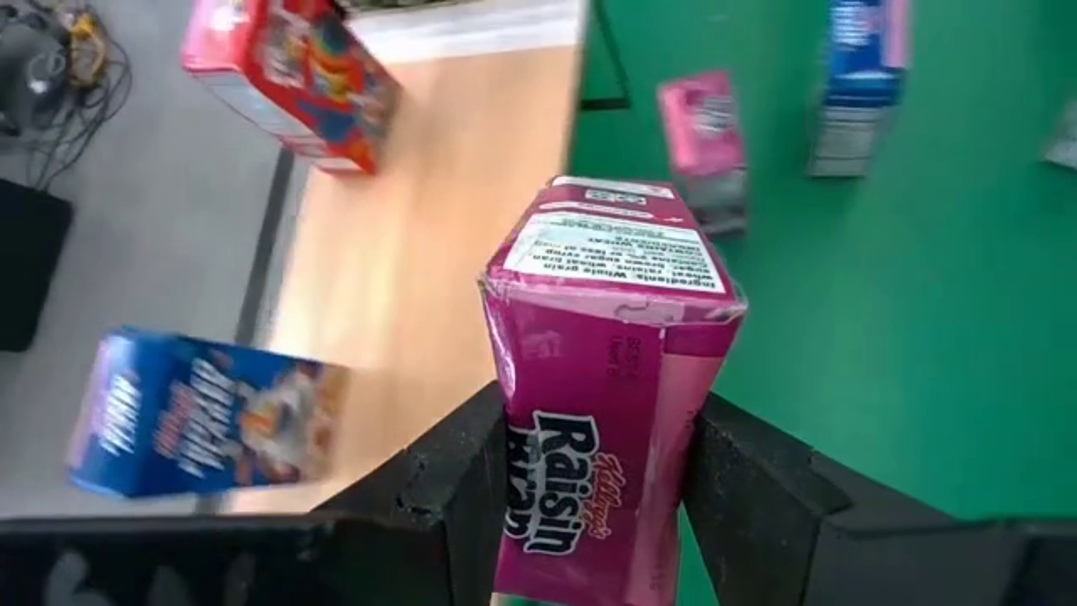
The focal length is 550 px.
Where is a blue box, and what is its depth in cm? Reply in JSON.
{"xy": [872, 58], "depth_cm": 31.0}
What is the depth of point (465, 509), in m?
0.066
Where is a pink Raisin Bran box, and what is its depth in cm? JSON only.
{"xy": [615, 305], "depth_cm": 7.7}
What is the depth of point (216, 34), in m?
0.276
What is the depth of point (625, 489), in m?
0.091
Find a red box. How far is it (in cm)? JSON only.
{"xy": [275, 53], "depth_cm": 28.8}
